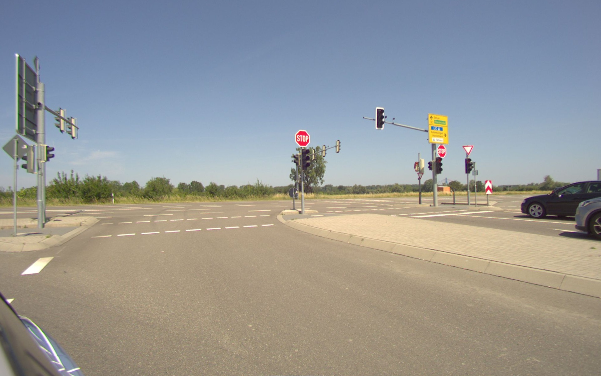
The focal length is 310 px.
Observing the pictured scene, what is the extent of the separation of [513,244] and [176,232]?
373 inches

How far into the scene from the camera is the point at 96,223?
45.9 feet

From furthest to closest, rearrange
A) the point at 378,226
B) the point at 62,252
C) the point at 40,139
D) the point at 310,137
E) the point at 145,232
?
the point at 310,137, the point at 40,139, the point at 145,232, the point at 378,226, the point at 62,252

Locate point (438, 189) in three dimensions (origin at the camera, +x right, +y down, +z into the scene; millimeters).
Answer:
(29257, 407, 64050)

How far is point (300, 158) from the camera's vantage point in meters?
41.8

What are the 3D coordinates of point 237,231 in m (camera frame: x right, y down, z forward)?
(-1.98, 1.45, 10.50)

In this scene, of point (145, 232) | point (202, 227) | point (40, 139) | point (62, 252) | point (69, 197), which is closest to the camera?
point (62, 252)

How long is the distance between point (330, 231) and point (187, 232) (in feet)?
16.1

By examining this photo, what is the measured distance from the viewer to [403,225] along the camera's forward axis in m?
9.36

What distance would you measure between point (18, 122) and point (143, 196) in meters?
25.7

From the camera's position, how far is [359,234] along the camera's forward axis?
8.03 meters

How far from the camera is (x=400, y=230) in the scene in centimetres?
829

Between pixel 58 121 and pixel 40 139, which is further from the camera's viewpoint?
pixel 58 121

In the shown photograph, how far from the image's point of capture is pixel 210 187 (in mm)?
40409

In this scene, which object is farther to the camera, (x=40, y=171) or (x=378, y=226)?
(x=40, y=171)

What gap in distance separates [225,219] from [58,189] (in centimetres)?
3034

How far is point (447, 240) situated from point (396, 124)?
15.3 meters

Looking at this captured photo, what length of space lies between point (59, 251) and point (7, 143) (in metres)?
4.44

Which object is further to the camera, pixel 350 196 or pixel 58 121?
pixel 350 196

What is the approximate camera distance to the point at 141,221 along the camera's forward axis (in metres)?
14.2

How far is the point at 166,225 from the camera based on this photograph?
12.7m

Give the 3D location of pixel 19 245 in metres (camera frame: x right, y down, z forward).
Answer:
(-6.84, 1.42, 7.73)

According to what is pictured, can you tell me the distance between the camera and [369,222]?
10466 millimetres
